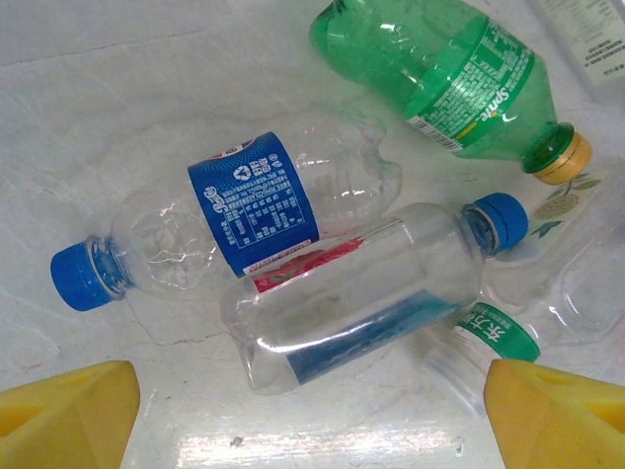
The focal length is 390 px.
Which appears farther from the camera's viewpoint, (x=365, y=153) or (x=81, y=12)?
(x=81, y=12)

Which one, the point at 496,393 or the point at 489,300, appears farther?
the point at 489,300

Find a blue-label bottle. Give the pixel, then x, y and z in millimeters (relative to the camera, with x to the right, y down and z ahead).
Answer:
(245, 209), at (-27, -10, 156)

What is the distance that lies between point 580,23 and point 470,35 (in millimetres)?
106

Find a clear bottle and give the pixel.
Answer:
(363, 293)

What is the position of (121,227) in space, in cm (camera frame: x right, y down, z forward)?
(-8.1, -0.3, 16.4)

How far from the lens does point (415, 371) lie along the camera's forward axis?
0.762 ft

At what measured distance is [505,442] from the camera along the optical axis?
0.283 ft

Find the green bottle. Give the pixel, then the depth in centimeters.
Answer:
(442, 61), 17.7 centimeters

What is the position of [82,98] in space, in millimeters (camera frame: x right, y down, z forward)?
(-119, -70, 197)

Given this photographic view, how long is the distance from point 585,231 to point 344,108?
144 mm

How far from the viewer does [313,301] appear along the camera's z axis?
6.65 inches

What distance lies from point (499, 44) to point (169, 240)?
0.171m

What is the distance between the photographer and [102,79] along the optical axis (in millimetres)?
199

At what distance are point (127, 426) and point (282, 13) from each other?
0.215 m

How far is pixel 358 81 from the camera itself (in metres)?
0.196

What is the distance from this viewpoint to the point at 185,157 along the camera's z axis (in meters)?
0.207

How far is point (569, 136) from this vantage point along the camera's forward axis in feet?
0.671

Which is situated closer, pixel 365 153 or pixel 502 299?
pixel 365 153

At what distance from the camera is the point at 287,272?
0.559 feet
